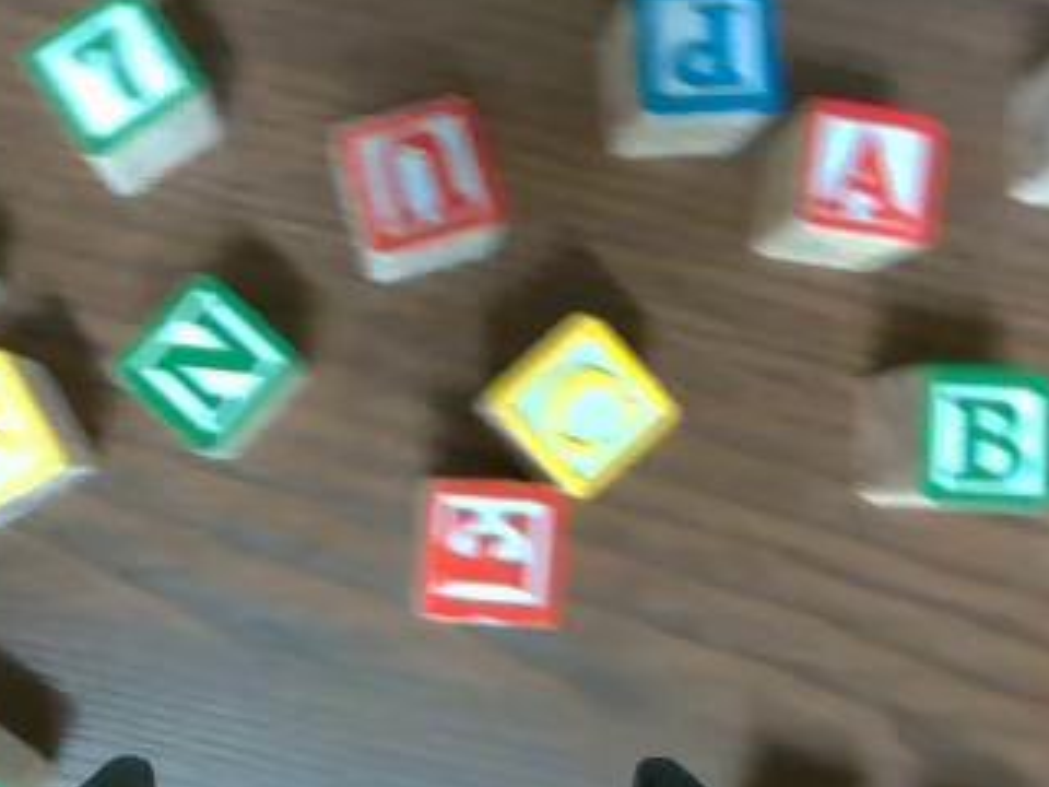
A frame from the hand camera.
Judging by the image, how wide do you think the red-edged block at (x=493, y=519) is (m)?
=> 0.031
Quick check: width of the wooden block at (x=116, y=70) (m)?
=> 0.030
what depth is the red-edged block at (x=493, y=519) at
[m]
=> 0.229
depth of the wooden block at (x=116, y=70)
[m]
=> 0.231
